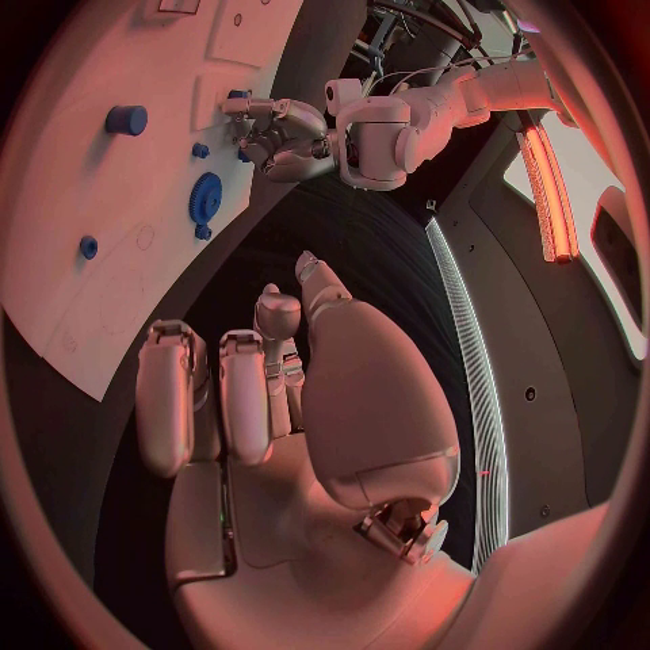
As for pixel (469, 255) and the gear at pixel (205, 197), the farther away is pixel (469, 255).
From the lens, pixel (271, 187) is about 448mm away.
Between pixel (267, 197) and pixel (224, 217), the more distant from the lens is pixel (267, 197).
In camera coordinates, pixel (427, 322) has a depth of 1153mm.
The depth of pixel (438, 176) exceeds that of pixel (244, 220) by 1728mm.
